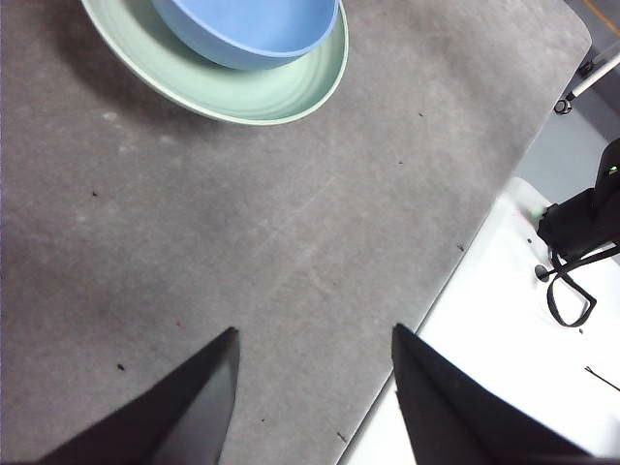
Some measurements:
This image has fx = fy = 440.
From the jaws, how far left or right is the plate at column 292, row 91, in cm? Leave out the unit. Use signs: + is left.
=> 2.3
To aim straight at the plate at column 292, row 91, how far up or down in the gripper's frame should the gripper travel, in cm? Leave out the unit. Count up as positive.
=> 5.2
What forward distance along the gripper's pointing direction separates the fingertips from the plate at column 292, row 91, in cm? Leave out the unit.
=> 30.0
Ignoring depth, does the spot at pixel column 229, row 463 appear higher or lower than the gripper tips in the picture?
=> lower
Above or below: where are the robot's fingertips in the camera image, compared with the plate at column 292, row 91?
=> below
